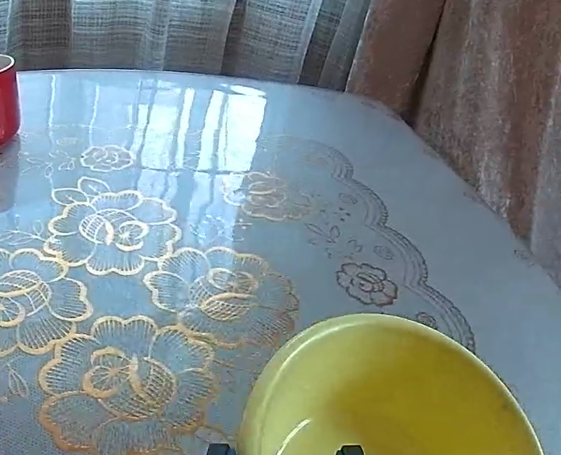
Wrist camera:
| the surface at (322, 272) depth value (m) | 0.417 |
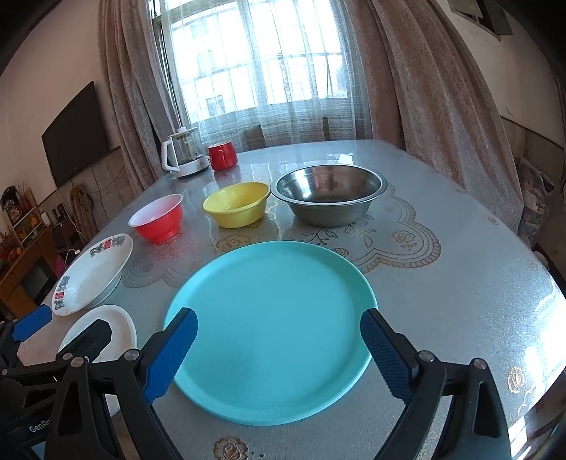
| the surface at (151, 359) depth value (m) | 0.065 |
